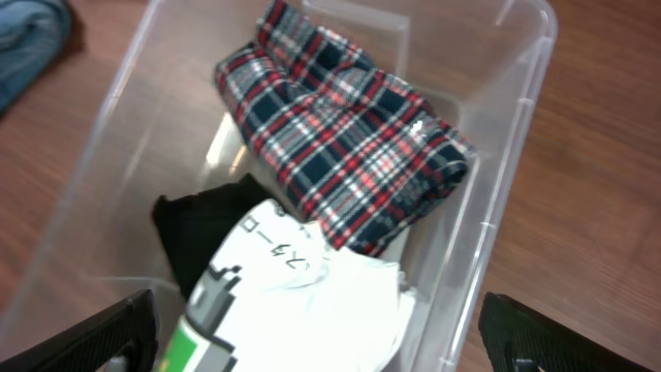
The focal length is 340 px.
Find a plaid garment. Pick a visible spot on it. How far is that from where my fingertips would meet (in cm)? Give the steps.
Where the fingertips would meet: at (326, 308), depth ≈ 9.5 cm
Plaid garment: at (349, 137), depth ≈ 28.5 cm
Ahead = object depth - fingertip depth = 28.5 - 9.5 = 19.0 cm
Right of the fingertips ≈ 1.9 cm
Down from the fingertips ≈ -7.5 cm
Distance = √(ahead² + right² + down²) = √(19.0² + 1.9² + (-7.5)²) = 20.5 cm
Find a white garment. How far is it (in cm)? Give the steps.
Location: (317, 315)
Edge pixels: (234, 286), (399, 286)
Size in the image = 399 - 234 = 165 px
Real size ≈ 12.1 cm
Distance = focal length × real size / size in the image = 340 × 12.1 / 165 = 24.9 cm
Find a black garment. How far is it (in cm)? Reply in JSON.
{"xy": [196, 218], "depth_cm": 26.9}
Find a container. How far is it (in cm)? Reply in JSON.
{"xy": [467, 47], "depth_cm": 26.9}
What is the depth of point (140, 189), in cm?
28.9
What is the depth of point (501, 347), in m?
0.086
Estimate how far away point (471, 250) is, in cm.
19.8
